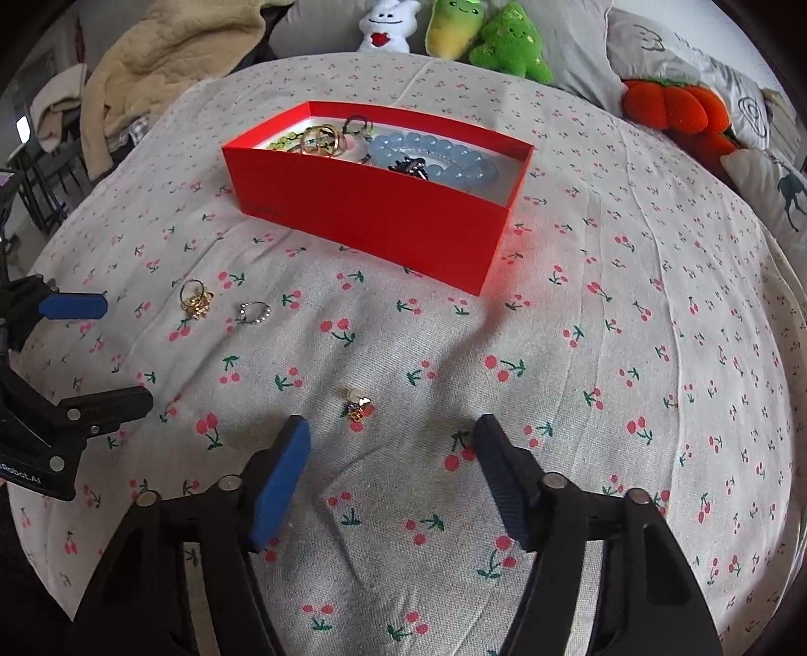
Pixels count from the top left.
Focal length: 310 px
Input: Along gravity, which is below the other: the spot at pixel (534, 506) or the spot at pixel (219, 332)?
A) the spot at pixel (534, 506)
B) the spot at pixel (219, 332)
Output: B
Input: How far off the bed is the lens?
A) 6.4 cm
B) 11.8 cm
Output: B
